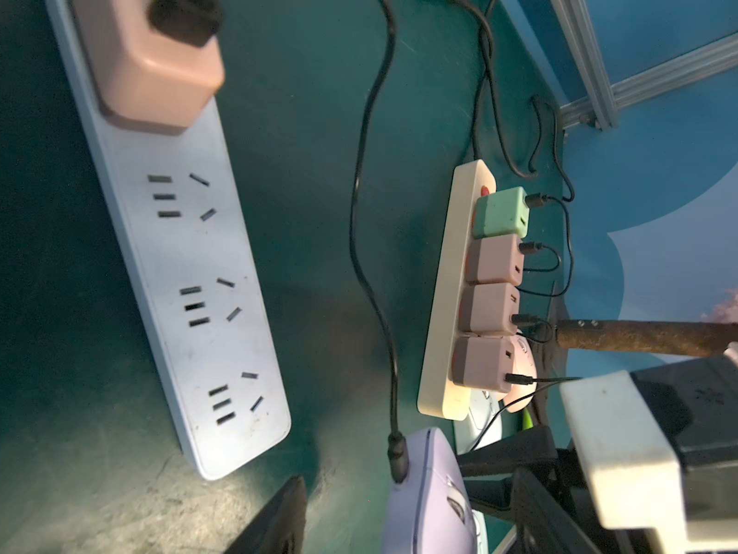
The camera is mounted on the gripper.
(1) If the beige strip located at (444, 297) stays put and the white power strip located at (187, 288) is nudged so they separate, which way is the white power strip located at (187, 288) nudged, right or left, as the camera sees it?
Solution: left
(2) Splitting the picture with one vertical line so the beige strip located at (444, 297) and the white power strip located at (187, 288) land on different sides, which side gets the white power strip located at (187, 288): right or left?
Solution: left
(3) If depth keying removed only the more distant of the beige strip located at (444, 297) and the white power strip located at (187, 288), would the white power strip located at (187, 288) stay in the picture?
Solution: yes
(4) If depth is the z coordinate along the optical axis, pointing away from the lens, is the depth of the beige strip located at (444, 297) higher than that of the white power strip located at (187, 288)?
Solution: yes
